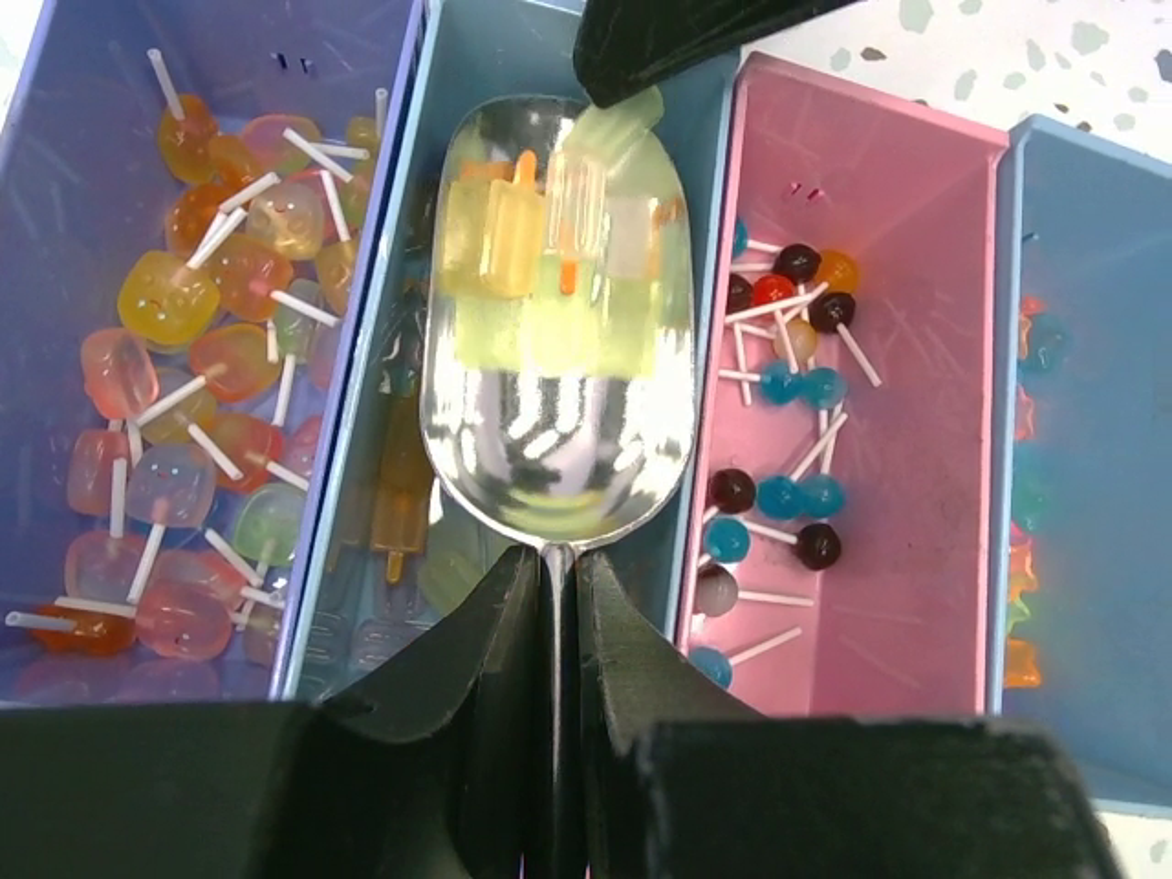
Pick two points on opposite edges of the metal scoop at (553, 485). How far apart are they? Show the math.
Physical size ~ 4.5 cm
Edge pixels: (445, 488), (677, 483)
Size in the image = sqrt((677 - 445)**2 + (488 - 483)**2) = 232 px
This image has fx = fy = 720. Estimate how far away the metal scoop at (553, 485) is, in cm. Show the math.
Distance = focal length * physical size / size in the image = 720 * 4.5 / 232 = 14.0 cm
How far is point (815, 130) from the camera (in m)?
0.19
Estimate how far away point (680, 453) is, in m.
0.14
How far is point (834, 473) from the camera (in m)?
0.23
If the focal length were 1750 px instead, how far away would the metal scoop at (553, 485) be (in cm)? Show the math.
Distance = focal length * physical size / size in the image = 1750 * 4.5 / 232 = 33.9 cm
